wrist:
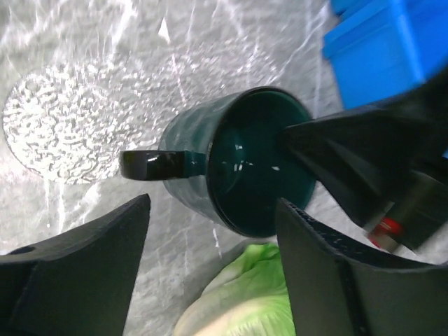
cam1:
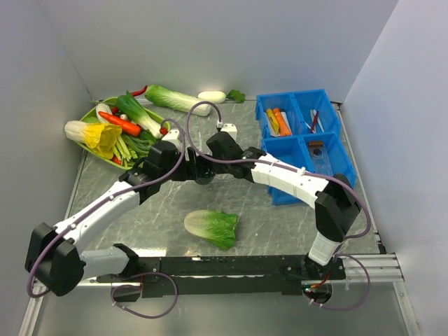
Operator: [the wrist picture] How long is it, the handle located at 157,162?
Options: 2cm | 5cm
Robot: 5cm
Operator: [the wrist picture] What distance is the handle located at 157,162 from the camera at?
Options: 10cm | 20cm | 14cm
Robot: 14cm
